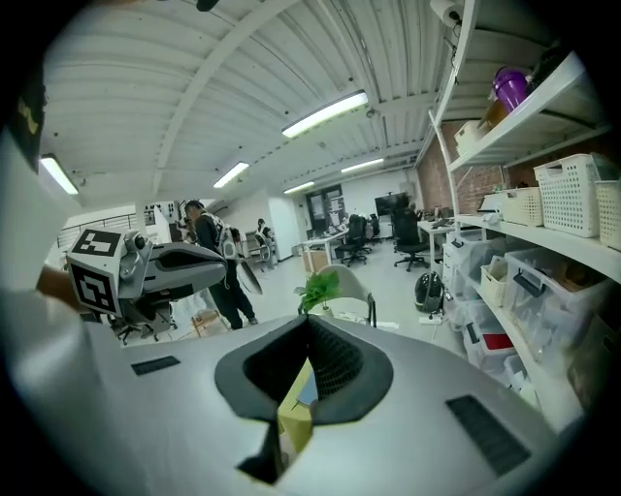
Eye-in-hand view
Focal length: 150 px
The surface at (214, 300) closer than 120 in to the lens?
yes
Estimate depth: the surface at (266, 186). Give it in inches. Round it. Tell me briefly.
The estimated depth of the surface at (266, 186) from the camera is 189 in.
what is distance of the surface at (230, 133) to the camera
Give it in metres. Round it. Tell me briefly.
The distance from the camera to the surface at (230, 133) is 1.87 m.
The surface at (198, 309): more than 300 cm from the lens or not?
no
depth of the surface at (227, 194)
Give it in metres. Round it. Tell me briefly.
The surface at (227, 194) sits 4.69 m from the camera.
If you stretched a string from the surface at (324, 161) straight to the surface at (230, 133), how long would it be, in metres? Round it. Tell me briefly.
The real-world distance between the surface at (324, 161) and the surface at (230, 133) is approximately 2.82 m.
